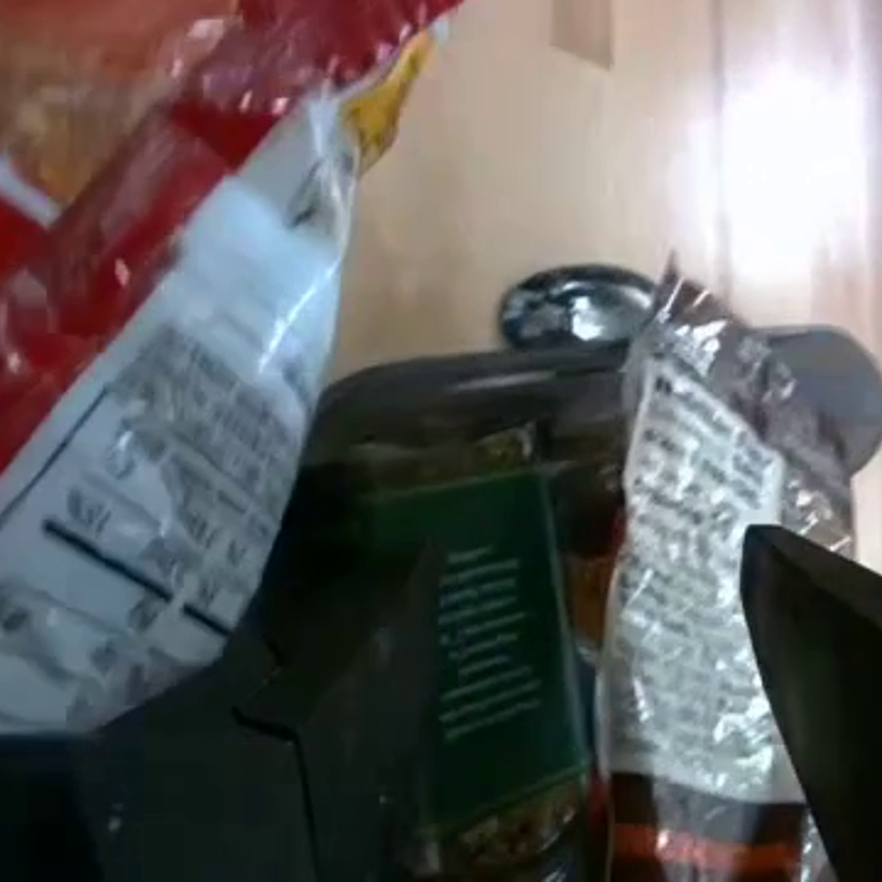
Would sliding the silver packet located at (x=697, y=540) a little rightward in the image bring it nearer to the green-labelled packet located at (x=486, y=640)?
1. no 2. yes
1. no
Numbering them 1 and 2 from the right in this photo, which gets number 1, the green-labelled packet located at (x=486, y=640) or the silver packet located at (x=697, y=540)?
1. the green-labelled packet 2. the silver packet
2. the silver packet
